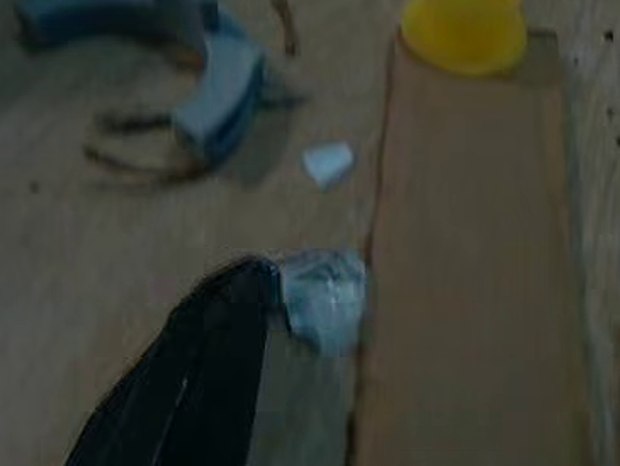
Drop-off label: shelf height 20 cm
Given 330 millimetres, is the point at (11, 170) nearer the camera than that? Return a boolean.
true
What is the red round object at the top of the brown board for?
It's yellow, not red; its use isn't clear.
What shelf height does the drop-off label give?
20 cm
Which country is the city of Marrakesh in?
Morocco
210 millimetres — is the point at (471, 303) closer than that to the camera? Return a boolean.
true
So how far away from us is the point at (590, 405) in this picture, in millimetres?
108
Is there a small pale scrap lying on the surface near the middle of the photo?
Yes, there is.
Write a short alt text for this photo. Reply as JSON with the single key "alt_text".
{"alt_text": "Dim, blurry view of a dark gripper finger beside a long brown board, with a curved blue-grey object and a small pale scrap nearby."}
